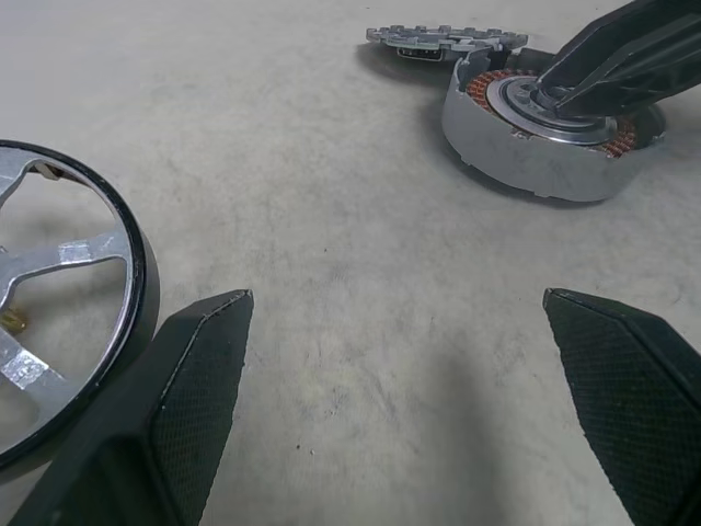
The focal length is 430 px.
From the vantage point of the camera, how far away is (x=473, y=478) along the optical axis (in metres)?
0.089

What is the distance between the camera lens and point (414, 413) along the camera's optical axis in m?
0.098

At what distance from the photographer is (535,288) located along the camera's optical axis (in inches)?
4.92

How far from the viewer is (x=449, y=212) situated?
14.4 cm

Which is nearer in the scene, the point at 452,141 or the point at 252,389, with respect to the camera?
the point at 252,389

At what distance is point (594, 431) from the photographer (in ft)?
0.261

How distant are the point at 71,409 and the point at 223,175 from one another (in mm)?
94

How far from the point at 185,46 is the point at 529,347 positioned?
0.662 ft

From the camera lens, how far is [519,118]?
0.153 m

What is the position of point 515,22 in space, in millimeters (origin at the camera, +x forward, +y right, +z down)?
(268, 105, -156)

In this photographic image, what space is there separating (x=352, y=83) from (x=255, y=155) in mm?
67

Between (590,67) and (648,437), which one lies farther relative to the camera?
(590,67)

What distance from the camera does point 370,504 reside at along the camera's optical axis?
0.085m

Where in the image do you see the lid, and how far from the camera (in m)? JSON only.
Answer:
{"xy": [66, 258], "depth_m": 0.084}

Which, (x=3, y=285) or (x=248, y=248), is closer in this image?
(x=3, y=285)

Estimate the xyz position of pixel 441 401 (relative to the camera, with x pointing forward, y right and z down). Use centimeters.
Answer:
(10.0, 2.1, 3.2)

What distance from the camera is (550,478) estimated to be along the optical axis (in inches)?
3.54

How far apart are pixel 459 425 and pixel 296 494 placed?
0.127 ft
